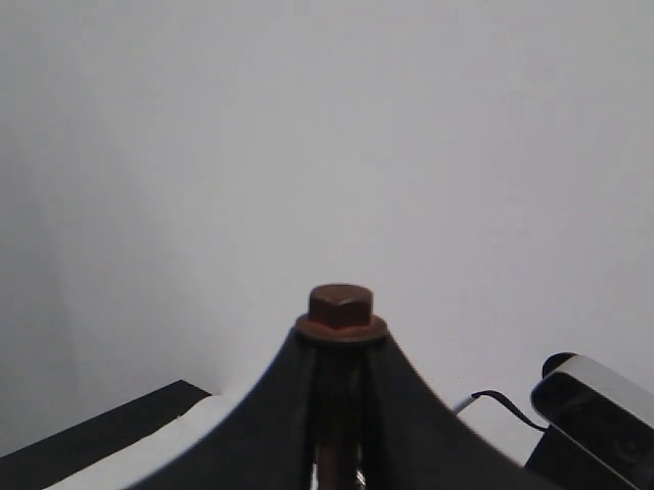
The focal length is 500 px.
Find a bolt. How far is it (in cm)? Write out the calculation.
Position in the image: (337, 305)
Endpoints: (309, 306), (371, 306)
Apparent size = 371 - 309 = 62 px
Physical size ≈ 1.3 cm
Depth = focal length * physical size / apparent size = 500 * 1.3 / 62 = 10.5 cm
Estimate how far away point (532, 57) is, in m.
0.536
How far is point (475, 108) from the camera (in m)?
0.569
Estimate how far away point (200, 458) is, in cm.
6.6
